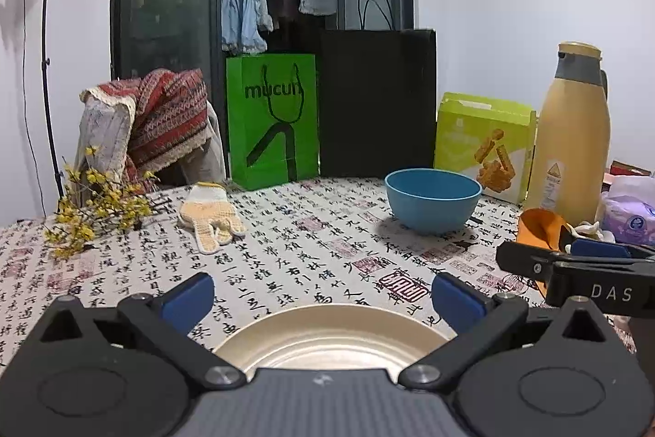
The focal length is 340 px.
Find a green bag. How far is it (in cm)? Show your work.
Pixel: (271, 89)
Edge pixels: (270, 54), (275, 185)
Size in the image = √((275 - 270)² + (185 - 54)²) = 131 px
Physical size ≈ 27.7 cm
Depth = focal length × physical size / size in the image = 340 × 27.7 / 131 = 71.9 cm
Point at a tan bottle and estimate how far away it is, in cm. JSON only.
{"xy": [574, 125], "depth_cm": 43.4}
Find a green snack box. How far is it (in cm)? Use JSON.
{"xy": [485, 137], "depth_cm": 63.3}
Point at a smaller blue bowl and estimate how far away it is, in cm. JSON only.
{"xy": [434, 201], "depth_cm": 44.0}
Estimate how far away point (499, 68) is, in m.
2.55
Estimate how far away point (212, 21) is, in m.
1.92
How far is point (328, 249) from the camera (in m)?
0.47
